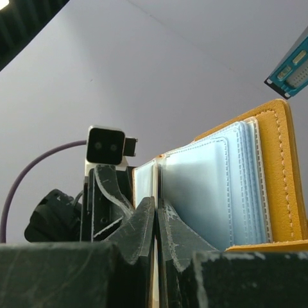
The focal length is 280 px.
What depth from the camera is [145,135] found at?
744mm

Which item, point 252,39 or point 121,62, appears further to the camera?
point 121,62

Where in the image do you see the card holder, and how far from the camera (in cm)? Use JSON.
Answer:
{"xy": [275, 179], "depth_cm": 10.0}

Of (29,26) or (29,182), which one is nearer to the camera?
(29,182)

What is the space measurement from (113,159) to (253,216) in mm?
238

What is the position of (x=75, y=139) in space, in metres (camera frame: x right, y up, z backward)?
(-0.198, 0.037, -0.715)

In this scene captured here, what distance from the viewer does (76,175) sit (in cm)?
69.0

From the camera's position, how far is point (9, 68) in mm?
743

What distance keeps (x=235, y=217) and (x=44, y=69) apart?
0.77 m

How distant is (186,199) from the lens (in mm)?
128

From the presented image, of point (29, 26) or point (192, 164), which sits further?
point (29, 26)

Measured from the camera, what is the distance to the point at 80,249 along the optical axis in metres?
0.03

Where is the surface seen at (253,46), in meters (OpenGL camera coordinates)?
(0.259, 0.279, -0.717)

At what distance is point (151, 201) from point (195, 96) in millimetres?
700

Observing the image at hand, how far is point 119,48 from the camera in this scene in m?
0.80

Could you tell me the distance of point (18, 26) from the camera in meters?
1.93

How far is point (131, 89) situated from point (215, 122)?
0.25m

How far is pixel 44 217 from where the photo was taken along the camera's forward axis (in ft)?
1.08
